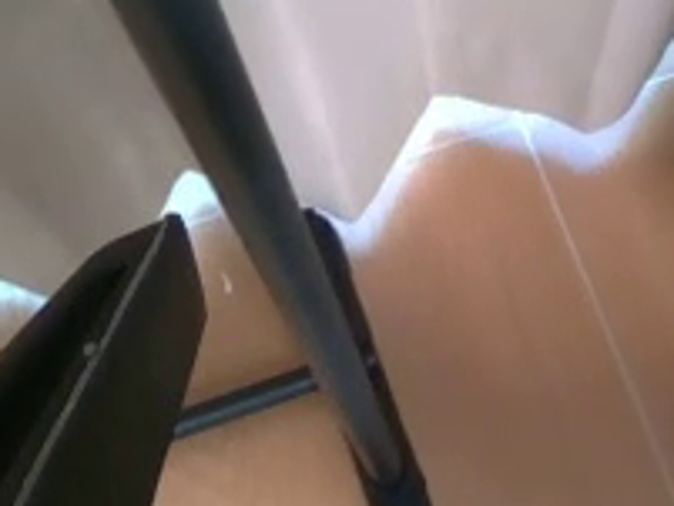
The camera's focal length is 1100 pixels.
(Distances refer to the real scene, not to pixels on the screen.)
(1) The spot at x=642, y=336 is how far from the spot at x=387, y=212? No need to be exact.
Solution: around 22 cm
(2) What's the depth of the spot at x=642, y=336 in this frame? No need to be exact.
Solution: around 78 cm
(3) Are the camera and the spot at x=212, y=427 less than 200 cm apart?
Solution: yes
